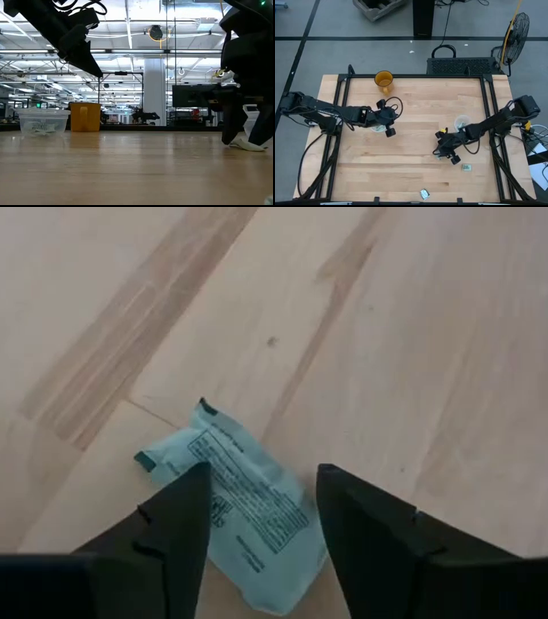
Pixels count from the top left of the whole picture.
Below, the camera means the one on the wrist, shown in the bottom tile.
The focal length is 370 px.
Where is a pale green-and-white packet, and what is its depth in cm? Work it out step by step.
Location: (242, 507)
Edges: (178, 430), (310, 585)
Size in the image = √((310 - 178)² + (585 - 430)²) = 204 px
True size ≈ 5.7 cm
Distance = focal length × true size / size in the image = 370 × 5.7 / 204 = 10.3 cm
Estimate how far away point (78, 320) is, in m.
0.123
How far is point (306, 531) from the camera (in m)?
0.103
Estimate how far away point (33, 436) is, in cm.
11.1
